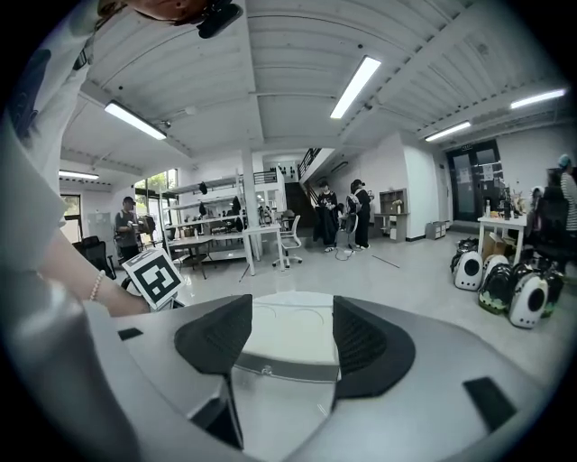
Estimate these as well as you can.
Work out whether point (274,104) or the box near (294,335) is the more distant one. Point (274,104)
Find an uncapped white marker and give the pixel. Can't see any uncapped white marker
